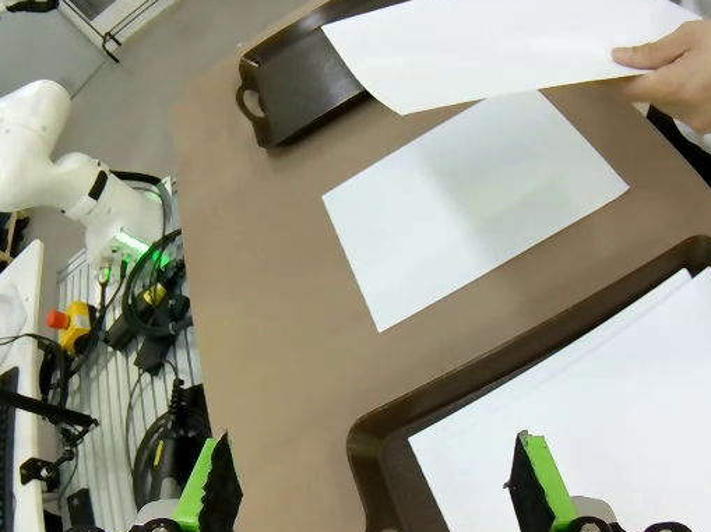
Tell me the distance from the viewpoint to the spot at pixel (x=245, y=141). [centimetres]

76.1 cm.

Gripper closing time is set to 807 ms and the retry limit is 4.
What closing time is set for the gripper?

807 ms

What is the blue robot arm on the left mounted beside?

The arm is white, not blue; it's beside the brown table.

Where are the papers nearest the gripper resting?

They are resting in a dark brown tray on the table.

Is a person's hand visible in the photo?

Yes, at the upper right.

